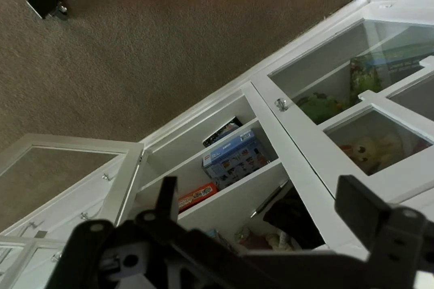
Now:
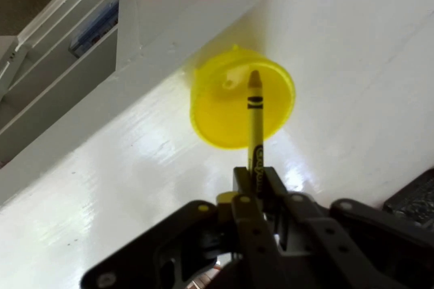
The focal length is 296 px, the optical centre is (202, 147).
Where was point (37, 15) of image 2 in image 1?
[161, 129]
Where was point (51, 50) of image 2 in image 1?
[183, 163]
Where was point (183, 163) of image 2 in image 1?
out of view
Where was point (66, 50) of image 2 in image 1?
[195, 164]
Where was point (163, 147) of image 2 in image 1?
out of view
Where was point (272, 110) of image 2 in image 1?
out of view
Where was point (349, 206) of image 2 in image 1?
on the gripper
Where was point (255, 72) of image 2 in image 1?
out of view
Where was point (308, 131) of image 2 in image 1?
out of view
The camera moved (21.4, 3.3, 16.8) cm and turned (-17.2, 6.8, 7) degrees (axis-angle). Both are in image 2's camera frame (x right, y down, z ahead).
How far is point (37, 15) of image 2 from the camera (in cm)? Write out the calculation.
Match in image 1: (161, 129)
Lens distortion: small
Corrected for the turn = (161, 129) rotated by (17.2, -6.8, -7) degrees = (112, 42)
Parallax in x = 112 - 37 = 75 px
Pixels from centre = 112 - 202 = -90 px
Depth = (focal length * move right - pixels from centre * move ahead) / parallax = (296 * 21.4 - (-90) * 16.8) / 75 = (6334.4 - (-1512)) / 75 = 7846.4 / 75 = 104.6 cm
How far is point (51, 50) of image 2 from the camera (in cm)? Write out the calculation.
Match in image 1: (183, 163)
Lens distortion: small
Corrected for the turn = (183, 163) rotated by (17.2, -6.8, -7) degrees = (143, 77)
Parallax in x = 143 - 51 = 92 px
Pixels from centre = 143 - 202 = -59 px
Depth = (focal length * move right - pixels from centre * move ahead) / parallax = (296 * 21.4 - (-59) * 16.8) / 92 = (6334.4 - (-991.2)) / 92 = 7325.6 / 92 = 79.6 cm
